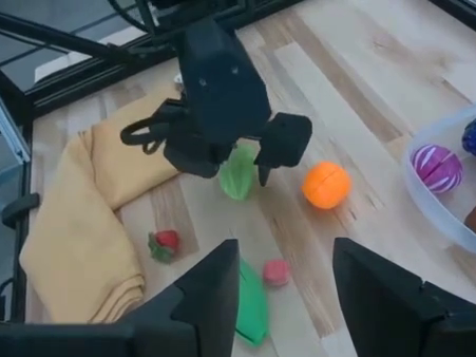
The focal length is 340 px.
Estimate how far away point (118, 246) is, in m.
0.418
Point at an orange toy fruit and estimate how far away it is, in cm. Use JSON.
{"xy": [327, 185], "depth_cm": 37.3}
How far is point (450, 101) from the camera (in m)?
0.450
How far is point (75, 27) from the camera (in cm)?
267.6
